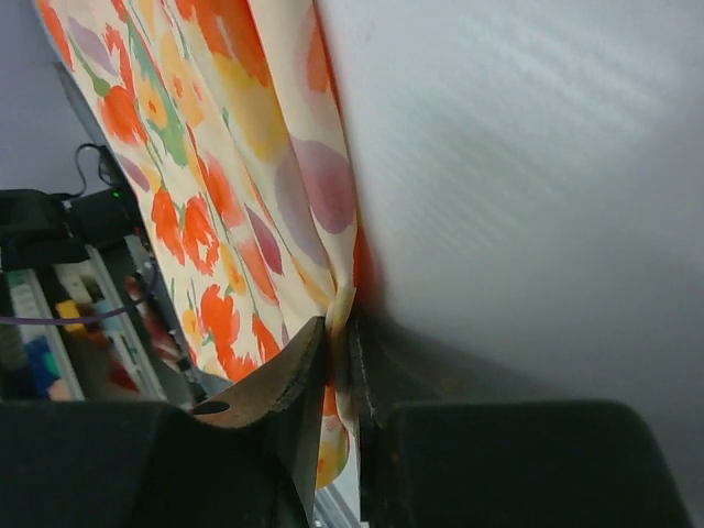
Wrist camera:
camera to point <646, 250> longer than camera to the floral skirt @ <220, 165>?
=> No.
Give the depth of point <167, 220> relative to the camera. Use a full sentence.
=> The z-distance from the camera to point <167, 220> is 26.3 centimeters.
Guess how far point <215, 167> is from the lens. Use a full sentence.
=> From the lens, point <215, 167> is about 17.3 centimeters away.
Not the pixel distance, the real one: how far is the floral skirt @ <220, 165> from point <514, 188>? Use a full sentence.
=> The distance separating the floral skirt @ <220, 165> and point <514, 188> is roughly 12.5 centimeters.
